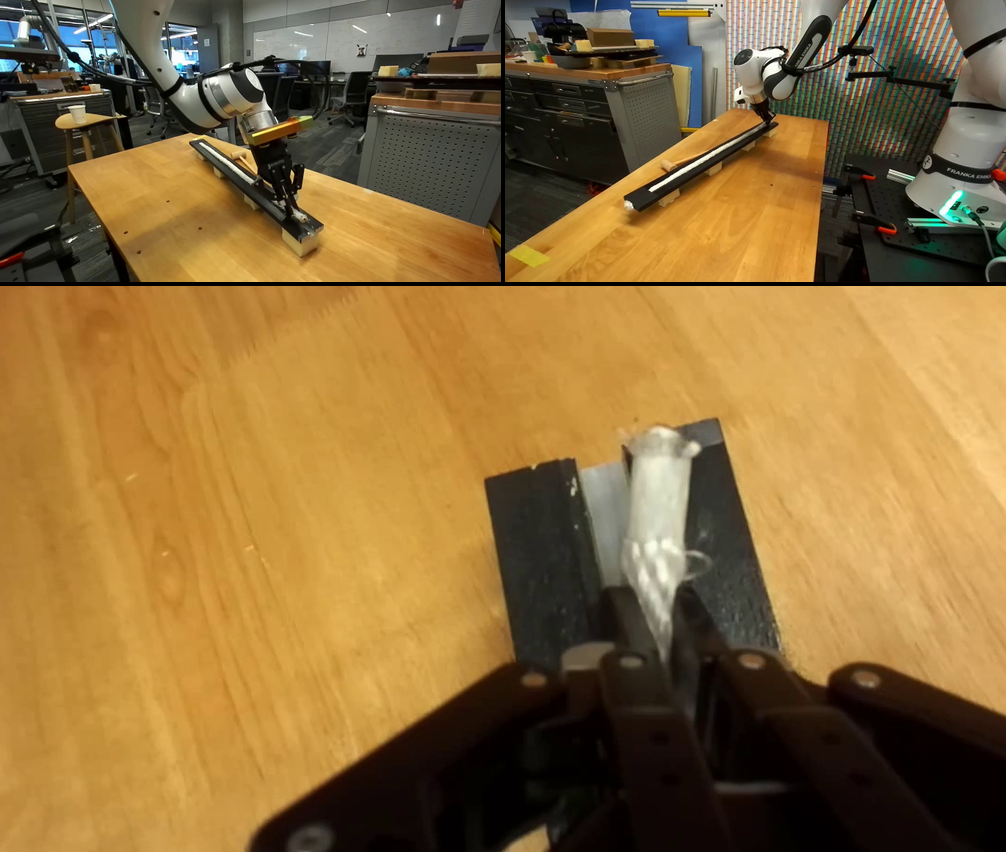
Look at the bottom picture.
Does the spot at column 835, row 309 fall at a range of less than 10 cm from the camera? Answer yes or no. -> No
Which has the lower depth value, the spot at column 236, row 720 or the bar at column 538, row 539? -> bar at column 538, row 539
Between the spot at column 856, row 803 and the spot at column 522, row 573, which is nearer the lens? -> spot at column 856, row 803
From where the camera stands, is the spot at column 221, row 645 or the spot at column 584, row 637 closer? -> spot at column 584, row 637
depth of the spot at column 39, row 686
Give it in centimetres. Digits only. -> 27.4
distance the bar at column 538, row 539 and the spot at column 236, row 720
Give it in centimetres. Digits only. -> 14.2
